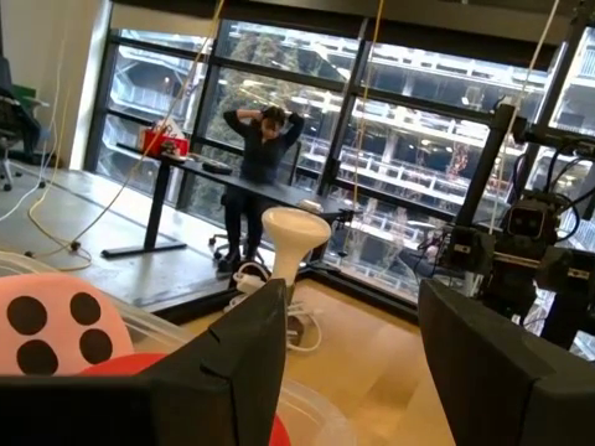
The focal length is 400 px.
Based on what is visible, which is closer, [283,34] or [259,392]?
[259,392]

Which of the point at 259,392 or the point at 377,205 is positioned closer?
the point at 259,392

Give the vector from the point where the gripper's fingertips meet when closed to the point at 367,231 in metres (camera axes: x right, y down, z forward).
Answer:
(0.487, 0.038, 2.738)

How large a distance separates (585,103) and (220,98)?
261.7 cm

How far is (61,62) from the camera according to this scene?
3.78m

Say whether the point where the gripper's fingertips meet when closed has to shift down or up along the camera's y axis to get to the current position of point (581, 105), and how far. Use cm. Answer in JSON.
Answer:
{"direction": "up", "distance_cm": 66.2}

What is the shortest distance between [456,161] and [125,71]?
314.6 cm

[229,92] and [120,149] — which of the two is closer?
[229,92]

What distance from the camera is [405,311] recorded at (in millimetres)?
827

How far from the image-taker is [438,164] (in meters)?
2.61

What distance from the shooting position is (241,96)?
10.984ft

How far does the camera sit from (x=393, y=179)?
9.027ft

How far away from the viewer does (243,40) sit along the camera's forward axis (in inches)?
130.13

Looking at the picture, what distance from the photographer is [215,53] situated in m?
3.42

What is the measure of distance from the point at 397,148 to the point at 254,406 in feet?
9.18

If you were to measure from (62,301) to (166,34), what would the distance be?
3975 mm

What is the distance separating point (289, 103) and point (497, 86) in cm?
150.0

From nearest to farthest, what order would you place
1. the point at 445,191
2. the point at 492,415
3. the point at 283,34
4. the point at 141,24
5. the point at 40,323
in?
the point at 492,415
the point at 40,323
the point at 445,191
the point at 283,34
the point at 141,24

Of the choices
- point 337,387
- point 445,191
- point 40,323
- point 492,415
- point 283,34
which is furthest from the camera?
point 283,34

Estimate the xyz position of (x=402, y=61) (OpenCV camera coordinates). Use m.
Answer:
(0.702, -1.082, 2.659)

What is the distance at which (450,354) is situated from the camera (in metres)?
0.08

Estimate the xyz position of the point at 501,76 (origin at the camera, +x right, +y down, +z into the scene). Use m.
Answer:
(1.239, -0.892, 2.383)

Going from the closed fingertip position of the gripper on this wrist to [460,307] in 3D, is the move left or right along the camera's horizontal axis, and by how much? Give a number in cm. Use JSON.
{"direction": "right", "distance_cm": 2.1}

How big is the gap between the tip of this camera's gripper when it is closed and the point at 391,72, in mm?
2854

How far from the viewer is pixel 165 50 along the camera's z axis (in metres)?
3.66

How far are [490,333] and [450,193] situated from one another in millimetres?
2700

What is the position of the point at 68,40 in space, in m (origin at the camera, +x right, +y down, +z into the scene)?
(-2.110, -1.689, 3.765)
